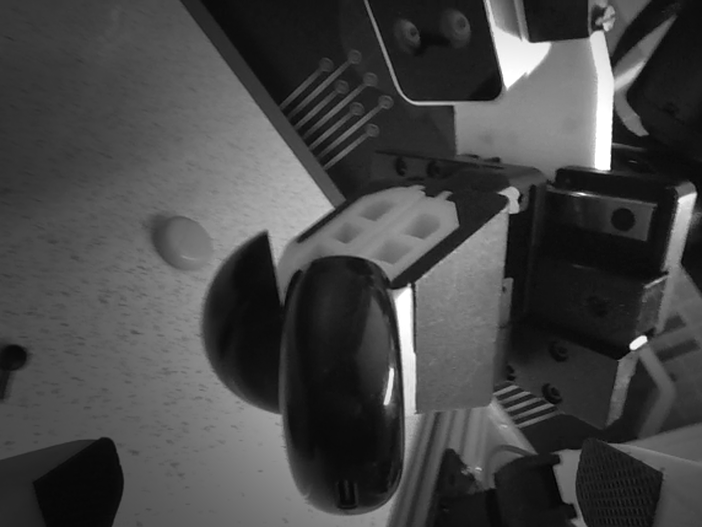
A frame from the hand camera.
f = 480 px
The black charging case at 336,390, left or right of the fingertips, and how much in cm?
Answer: Lining my fingers up with the black charging case at 336,390 takes a sideways move of 0.2cm to the left.
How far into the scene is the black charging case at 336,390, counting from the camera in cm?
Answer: Looking through the camera, the black charging case at 336,390 is about 7.0cm away.
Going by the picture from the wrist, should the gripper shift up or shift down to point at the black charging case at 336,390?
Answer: In this camera frame, the fingers aim at the black charging case at 336,390 once they move up.
